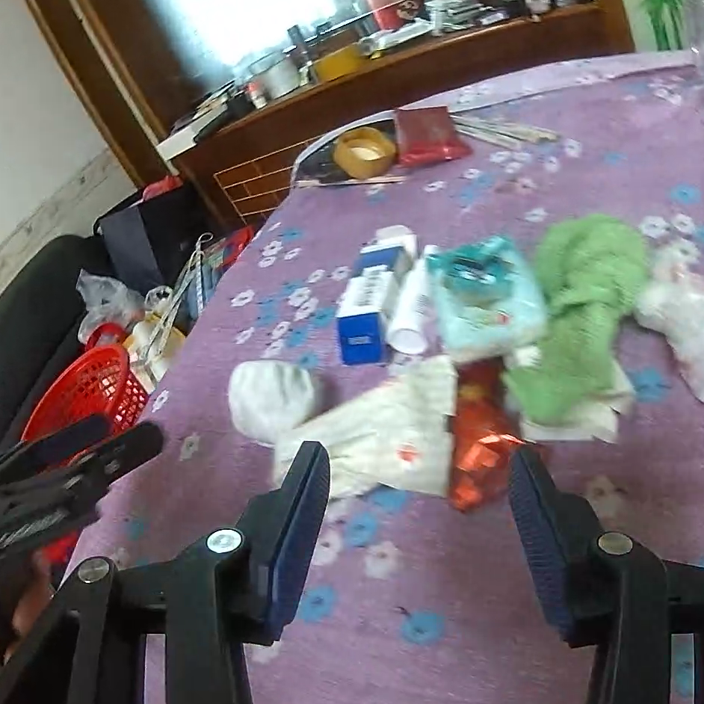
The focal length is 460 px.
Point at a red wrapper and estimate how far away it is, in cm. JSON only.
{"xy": [477, 454], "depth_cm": 20.5}
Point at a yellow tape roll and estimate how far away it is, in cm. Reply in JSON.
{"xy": [362, 155], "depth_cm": 53.1}
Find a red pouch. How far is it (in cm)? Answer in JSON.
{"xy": [429, 136], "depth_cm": 53.1}
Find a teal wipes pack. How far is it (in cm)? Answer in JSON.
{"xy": [485, 297], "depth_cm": 23.3}
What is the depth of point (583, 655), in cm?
14.4
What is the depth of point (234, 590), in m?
0.07
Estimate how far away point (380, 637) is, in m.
0.18
